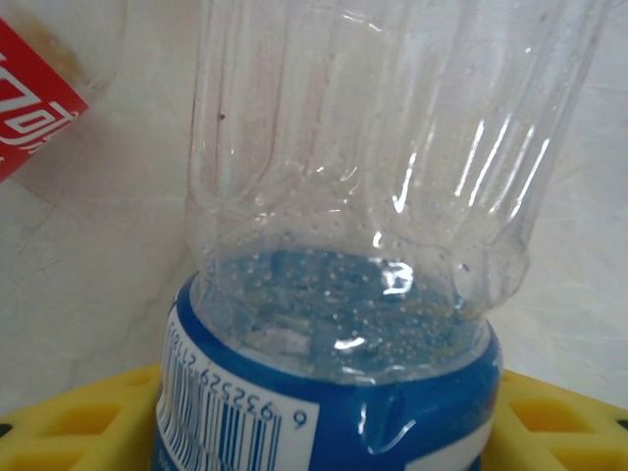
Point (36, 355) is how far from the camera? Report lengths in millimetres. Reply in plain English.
In camera coordinates, point (36, 355) has a depth of 106 mm.
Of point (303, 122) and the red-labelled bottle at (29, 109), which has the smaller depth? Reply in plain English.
The nearer to the camera, of point (303, 122) and the red-labelled bottle at (29, 109), is the red-labelled bottle at (29, 109).
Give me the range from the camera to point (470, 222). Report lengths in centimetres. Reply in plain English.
Seen from the camera, point (470, 222) lies at a depth of 13.2 cm.
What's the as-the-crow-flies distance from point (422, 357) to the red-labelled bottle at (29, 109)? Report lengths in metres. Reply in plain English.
In the real scene, point (422, 357) and the red-labelled bottle at (29, 109) are separated by 0.087 m, point to point.
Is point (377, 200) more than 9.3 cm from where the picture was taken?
yes
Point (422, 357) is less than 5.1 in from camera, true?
yes
